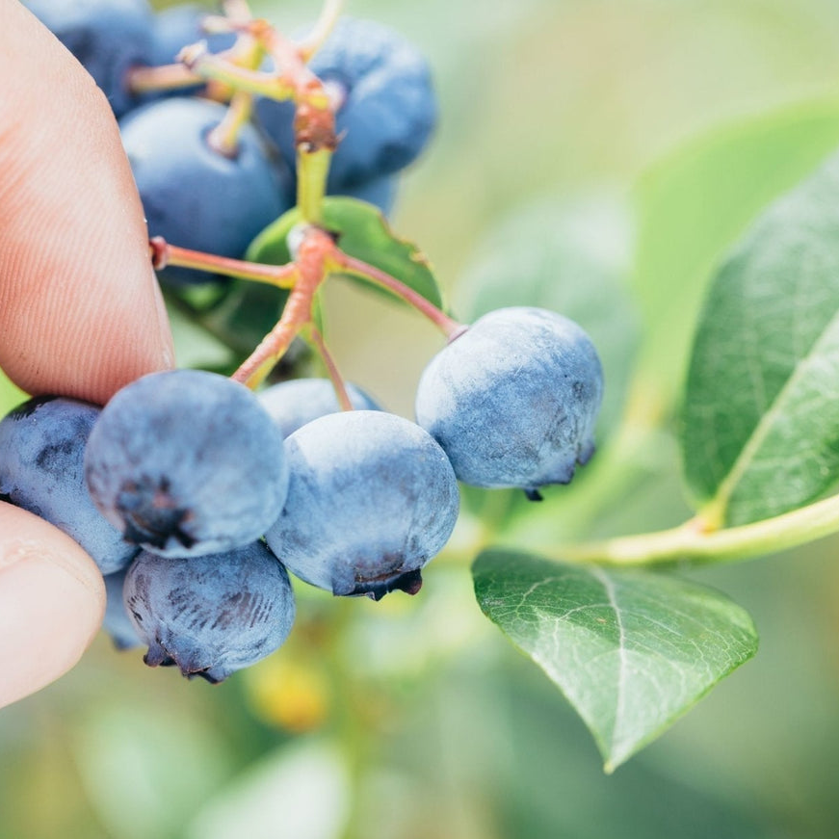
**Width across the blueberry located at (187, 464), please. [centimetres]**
1.5

